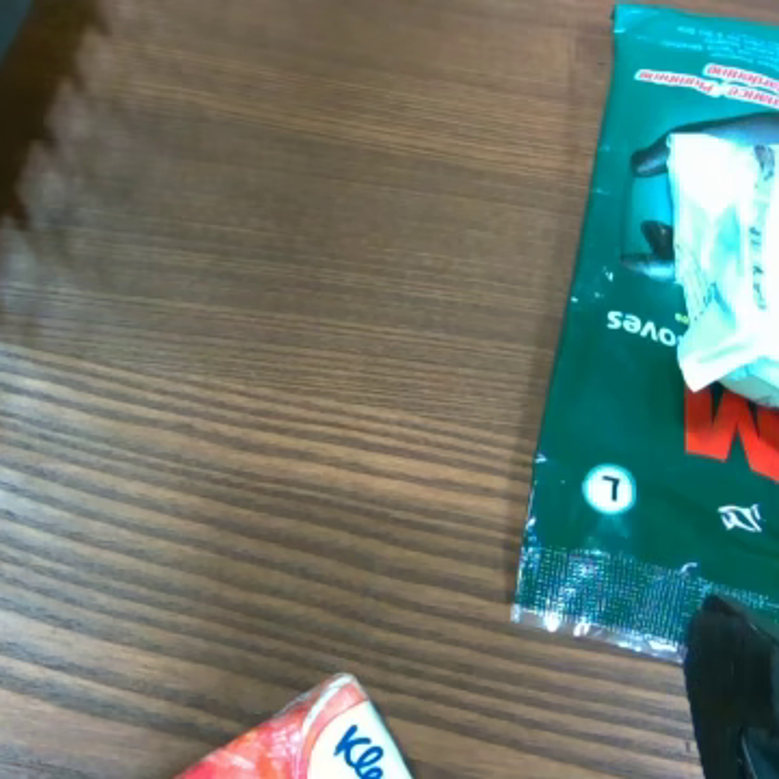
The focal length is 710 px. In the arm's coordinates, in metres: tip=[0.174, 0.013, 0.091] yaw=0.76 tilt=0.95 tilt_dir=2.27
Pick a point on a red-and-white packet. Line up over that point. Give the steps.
Red-and-white packet: at (327, 738)
Going straight down, the gripper lands at: (283, 700)
Gap right in the image ≈ 0.011 m
Gap up in the image ≈ -0.010 m
Image right, in the arm's axes = (cos(yaw), sin(yaw)) = (cos(0.76), sin(0.76)) = (0.725, 0.689)
Image up, in the arm's axes = (-sin(yaw), cos(yaw)) = (-0.689, 0.725)
Move = gap right · image right + gap up · image up = 0.011 · (0.725, 0.689) + (-0.010) · (-0.689, 0.725) = (0.015, 0.000) m
Goal = tip + move = (0.174, 0.013) + (0.015, 0.000) = (0.189, 0.013) m
Distance to move = √(0.015² + 0.000²) = 0.015 m
Lined up already (within 0.02 m)? 0.015 < 0.02, so yes
